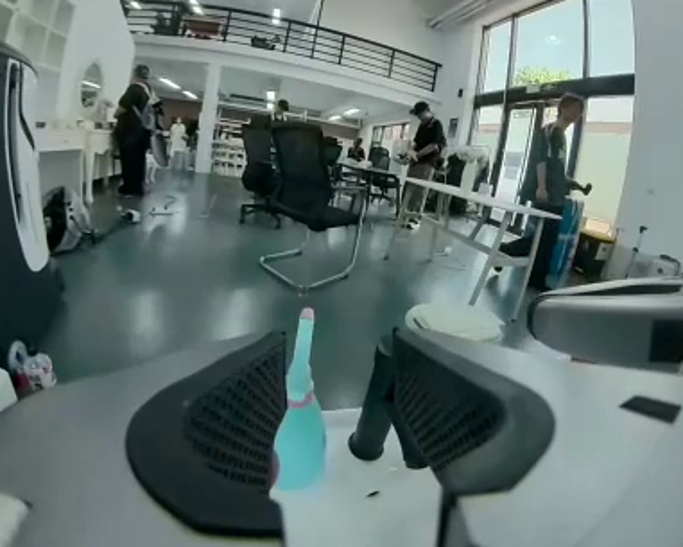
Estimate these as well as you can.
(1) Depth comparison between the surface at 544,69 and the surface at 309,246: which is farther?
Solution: surface at 544,69
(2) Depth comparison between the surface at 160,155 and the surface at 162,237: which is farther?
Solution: surface at 160,155
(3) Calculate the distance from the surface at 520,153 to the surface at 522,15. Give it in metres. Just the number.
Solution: 2.77
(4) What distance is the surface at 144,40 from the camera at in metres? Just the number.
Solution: 3.11
